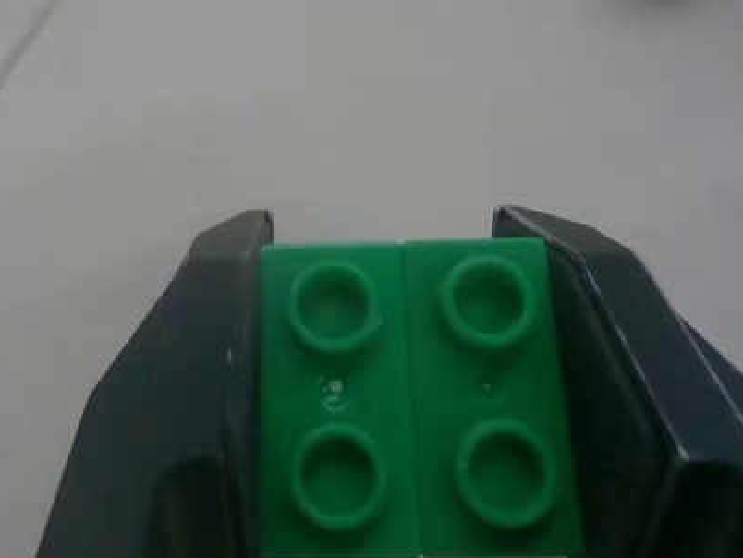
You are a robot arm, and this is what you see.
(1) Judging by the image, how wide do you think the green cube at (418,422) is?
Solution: Roughly 1.5 cm.
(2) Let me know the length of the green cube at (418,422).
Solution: 3.1 cm or so.
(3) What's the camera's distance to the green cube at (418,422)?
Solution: 7.3 cm or so.
